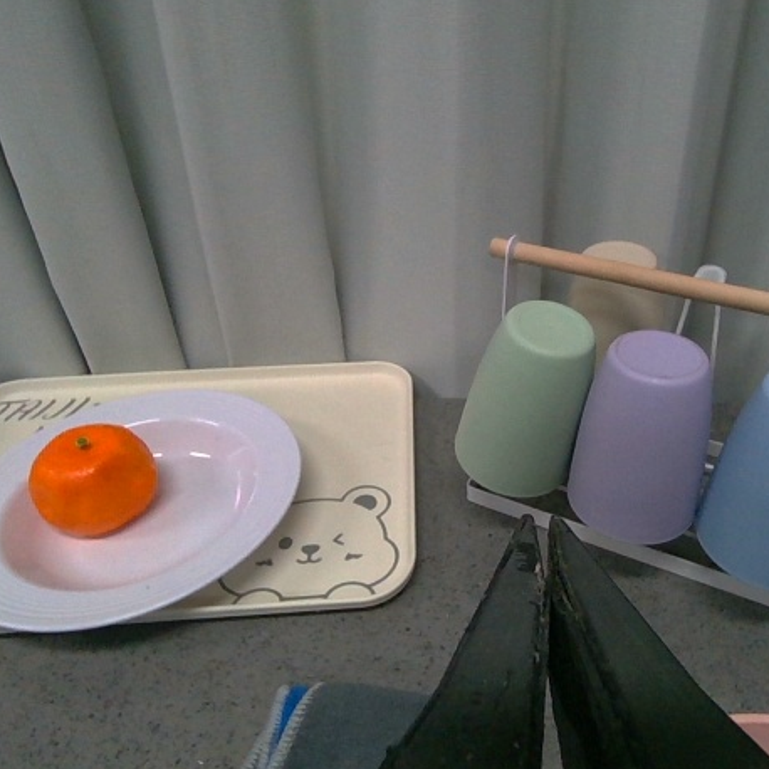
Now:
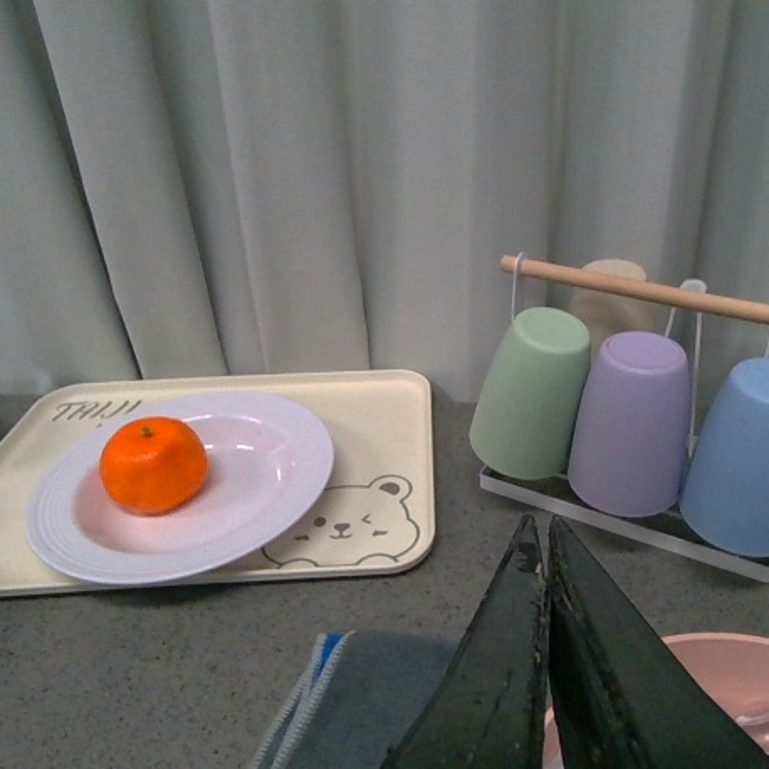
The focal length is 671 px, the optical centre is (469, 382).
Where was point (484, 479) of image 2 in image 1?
[472, 491]
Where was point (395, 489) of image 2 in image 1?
[371, 503]
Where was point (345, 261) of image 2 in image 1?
[314, 242]
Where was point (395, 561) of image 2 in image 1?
[370, 592]
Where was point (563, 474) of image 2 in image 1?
[562, 488]
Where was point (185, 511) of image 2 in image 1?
[131, 531]
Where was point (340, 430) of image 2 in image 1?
[309, 433]
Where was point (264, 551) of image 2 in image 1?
[221, 582]
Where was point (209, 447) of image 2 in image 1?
[158, 456]
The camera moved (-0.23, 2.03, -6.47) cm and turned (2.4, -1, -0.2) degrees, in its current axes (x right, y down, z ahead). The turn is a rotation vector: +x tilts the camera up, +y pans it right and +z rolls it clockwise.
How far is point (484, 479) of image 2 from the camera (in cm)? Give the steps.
Match in image 1: (472, 491)
Lens distortion: small
Without the rotation = (472, 491) rotated by (-2.4, 1, 0.2) degrees = (483, 520)
Parallax in y = 520 - 479 = 41 px
Pixels from centre = 520 - 382 = 138 px
Depth = (focal length * move down - pixels from centre * move ahead) / parallax = (671 * 2.03 - 138 * (-6.47)) / 41 = (1362.13 - (-892.86)) / 41 = 2254.99 / 41 = 55.0 cm
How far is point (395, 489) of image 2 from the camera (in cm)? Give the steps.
Match in image 1: (371, 503)
Lens distortion: small
Without the rotation = (371, 503) rotated by (-2.4, 1, 0.2) degrees = (382, 532)
Parallax in y = 532 - 489 = 43 px
Pixels from centre = 532 - 382 = 150 px
Depth = (focal length * move down - pixels from centre * move ahead) / parallax = (671 * 2.03 - 150 * (-6.47)) / 43 = (1362.13 - (-970.5)) / 43 = 2332.63 / 43 = 54.2 cm
